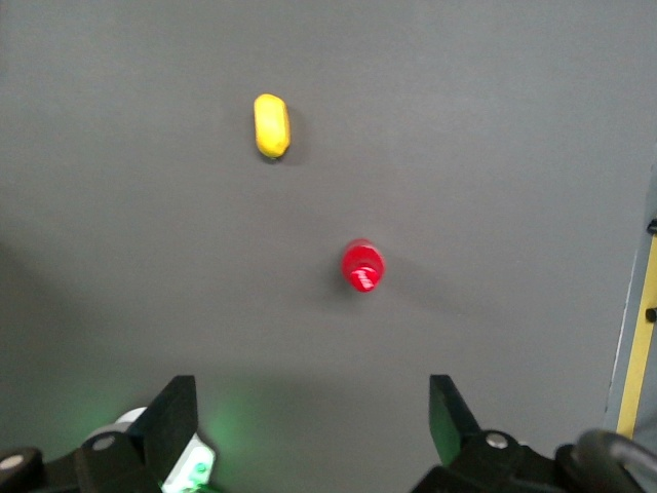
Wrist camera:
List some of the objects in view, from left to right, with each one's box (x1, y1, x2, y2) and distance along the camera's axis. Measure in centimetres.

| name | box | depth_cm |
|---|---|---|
| yellow capsule-shaped object | [254, 93, 291, 158] | 51.8 |
| red bottle | [342, 238, 385, 293] | 41.0 |

